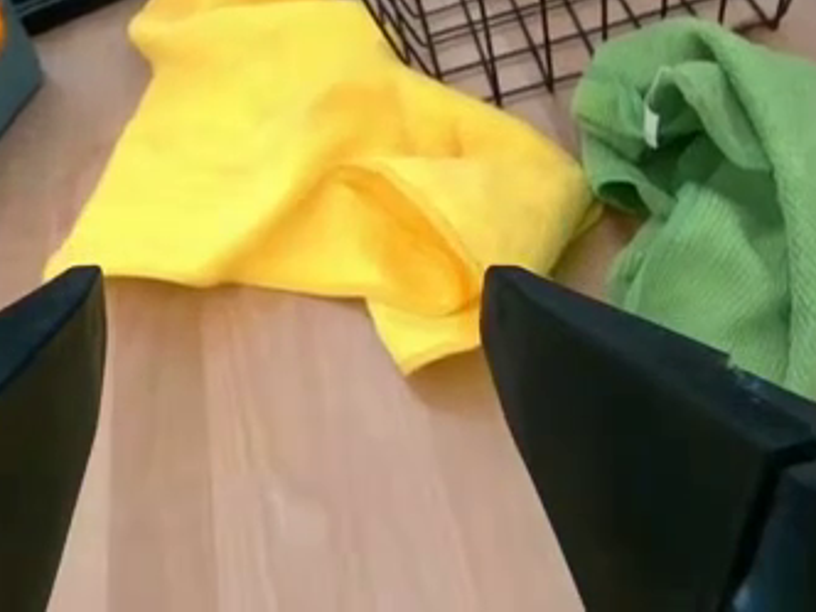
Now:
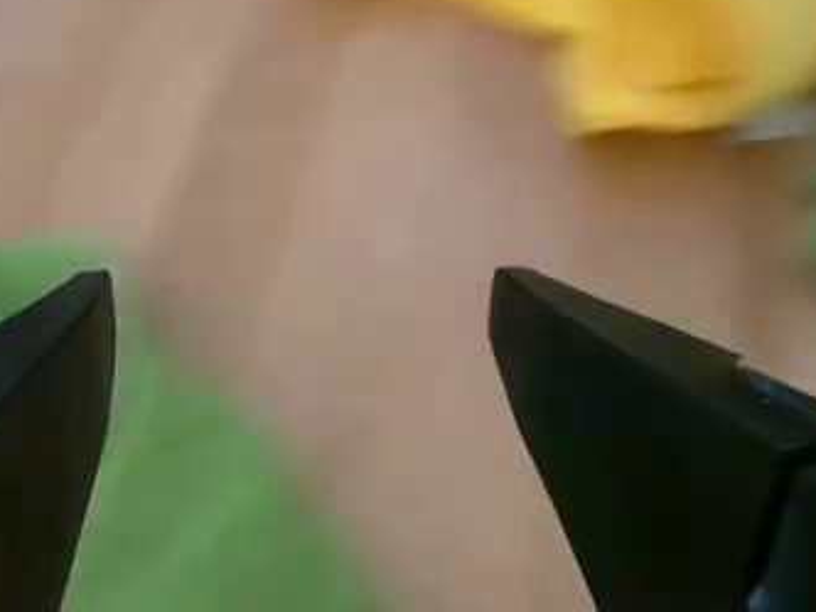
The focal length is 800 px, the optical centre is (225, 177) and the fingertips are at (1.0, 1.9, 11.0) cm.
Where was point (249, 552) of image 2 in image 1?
out of view
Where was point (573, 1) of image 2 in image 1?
[353, 270]
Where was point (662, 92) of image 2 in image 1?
[452, 314]
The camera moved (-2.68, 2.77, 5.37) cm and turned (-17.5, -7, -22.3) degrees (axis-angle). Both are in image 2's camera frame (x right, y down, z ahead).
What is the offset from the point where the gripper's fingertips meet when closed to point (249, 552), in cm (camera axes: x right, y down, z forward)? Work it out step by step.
Same point in image 1: out of view, so can't triangulate
Estimated depth ≈ 22.2 cm
Right of the camera = (x − centre x) × depth / focal length = (249 − 225) × 22.2 / 800 = 0.7 cm
Down from the camera = (y − centre y) × depth / focal length = (552 − 177) × 22.2 / 800 = 10.4 cm
Offset = (right, down, depth) − fingertips = (0.7, 10.4, 22.2) − (1.0, 1.9, 11.0) = (-0.3, 8.5, 11.2) cm
If I closed now, would that point be between the fingertips? no
